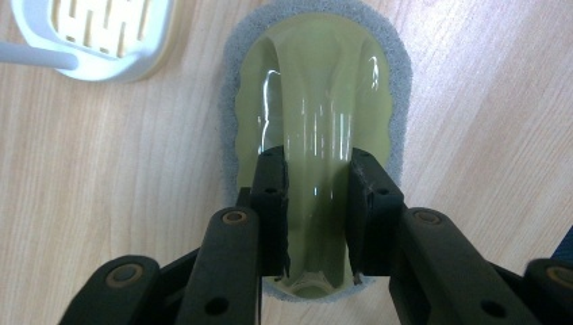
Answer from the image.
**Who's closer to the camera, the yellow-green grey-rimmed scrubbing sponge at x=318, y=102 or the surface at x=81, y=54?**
the yellow-green grey-rimmed scrubbing sponge at x=318, y=102

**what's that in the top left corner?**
a white slotted plastic utensil

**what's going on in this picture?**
a black robot gripper is closed around the handle of a green scrubber with a grey pad, on a light wooden surface with a white slotted utensil nearby.

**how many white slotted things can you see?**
there is one white slotted thing.

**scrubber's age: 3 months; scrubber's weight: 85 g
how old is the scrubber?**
the scrubber is 3 months old.

